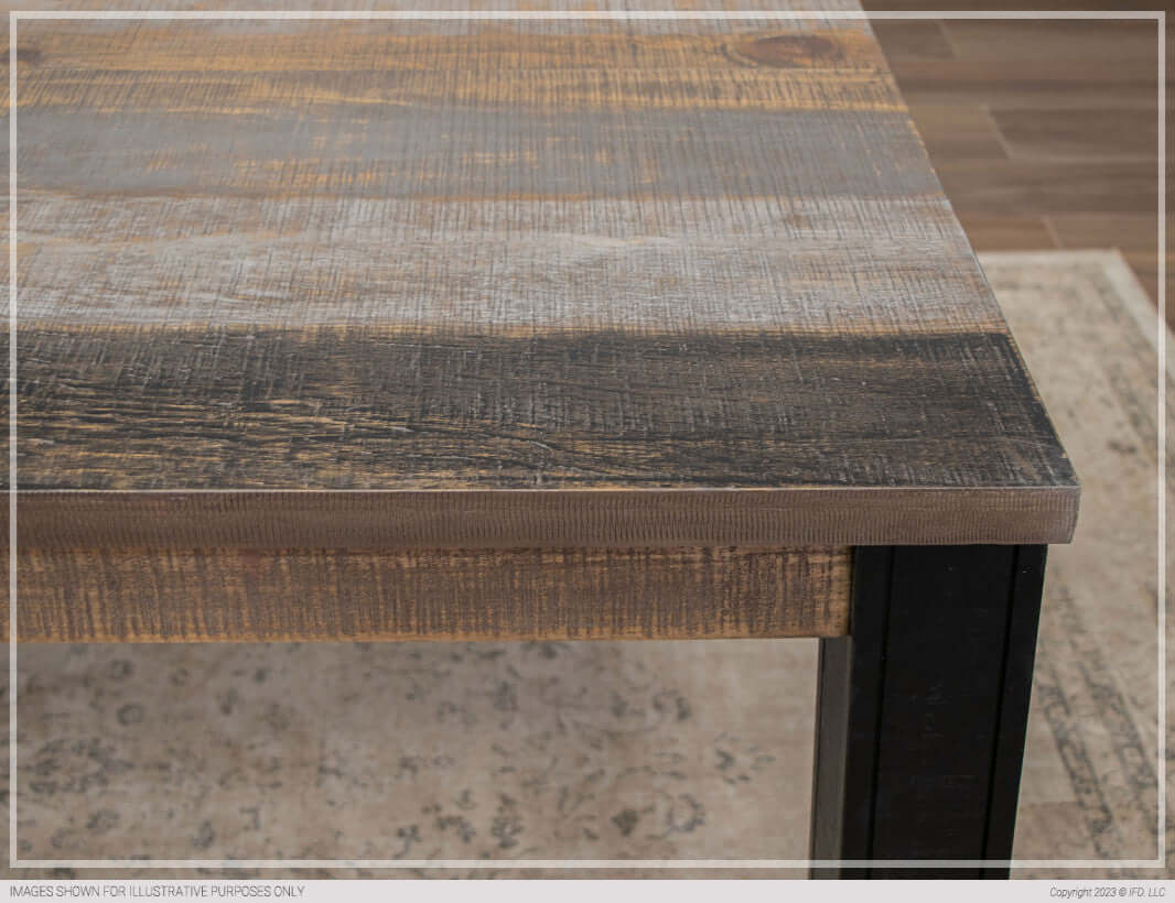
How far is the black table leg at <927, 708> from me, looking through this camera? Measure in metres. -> The depth is 0.919 metres.
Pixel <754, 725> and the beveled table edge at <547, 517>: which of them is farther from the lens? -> Looks like pixel <754, 725>.
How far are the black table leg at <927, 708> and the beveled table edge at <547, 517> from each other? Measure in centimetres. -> It's about 21.1 centimetres.
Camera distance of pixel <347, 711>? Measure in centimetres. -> Approximately 135.9 centimetres.
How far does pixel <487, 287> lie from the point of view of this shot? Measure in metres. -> I'd estimate 0.957 metres.
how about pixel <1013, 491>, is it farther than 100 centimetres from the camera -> no
